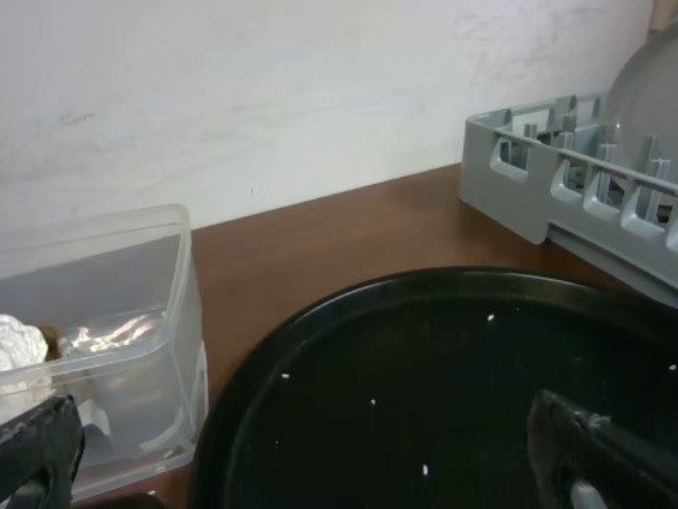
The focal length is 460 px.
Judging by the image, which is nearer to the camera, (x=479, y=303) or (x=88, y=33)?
(x=479, y=303)

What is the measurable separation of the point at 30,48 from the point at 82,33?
56 mm

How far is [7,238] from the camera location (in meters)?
0.373

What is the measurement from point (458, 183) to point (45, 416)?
645 mm

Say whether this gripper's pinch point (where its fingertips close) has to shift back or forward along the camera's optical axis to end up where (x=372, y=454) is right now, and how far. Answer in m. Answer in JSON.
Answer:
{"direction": "forward", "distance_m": 0.193}

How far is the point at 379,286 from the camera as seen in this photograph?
0.422 m

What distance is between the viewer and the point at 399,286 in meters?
0.427

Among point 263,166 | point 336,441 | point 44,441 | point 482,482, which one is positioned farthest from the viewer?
point 263,166

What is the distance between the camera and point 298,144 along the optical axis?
2.057 feet

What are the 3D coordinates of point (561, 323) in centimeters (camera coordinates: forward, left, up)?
(37.6, -17.6, -5.5)

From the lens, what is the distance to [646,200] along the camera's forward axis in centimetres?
38.5

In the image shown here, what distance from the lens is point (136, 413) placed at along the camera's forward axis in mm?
260

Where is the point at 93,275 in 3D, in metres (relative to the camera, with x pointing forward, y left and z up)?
(0.399, 0.221, -0.018)

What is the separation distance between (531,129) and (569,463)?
0.594m

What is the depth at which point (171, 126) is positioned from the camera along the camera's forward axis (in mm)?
553

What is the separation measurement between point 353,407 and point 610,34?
29.84 inches

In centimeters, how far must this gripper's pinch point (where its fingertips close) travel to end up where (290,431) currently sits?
23.0

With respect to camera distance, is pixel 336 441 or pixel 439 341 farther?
pixel 439 341

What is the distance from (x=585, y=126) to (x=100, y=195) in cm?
63.2

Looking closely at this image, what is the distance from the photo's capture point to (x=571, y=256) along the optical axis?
466mm

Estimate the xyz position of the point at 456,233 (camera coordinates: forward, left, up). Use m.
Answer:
(0.540, -0.135, 0.024)

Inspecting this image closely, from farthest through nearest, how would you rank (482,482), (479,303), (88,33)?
(88,33)
(479,303)
(482,482)

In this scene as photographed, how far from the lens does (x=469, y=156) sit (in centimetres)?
58.0

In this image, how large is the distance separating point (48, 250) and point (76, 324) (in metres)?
0.076

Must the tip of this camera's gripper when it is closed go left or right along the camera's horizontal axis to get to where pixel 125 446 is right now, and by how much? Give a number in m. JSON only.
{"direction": "left", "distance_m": 0.124}

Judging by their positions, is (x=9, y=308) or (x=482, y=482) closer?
(x=482, y=482)

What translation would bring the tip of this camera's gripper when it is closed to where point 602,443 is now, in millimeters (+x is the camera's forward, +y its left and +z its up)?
(-20, -49, 4)
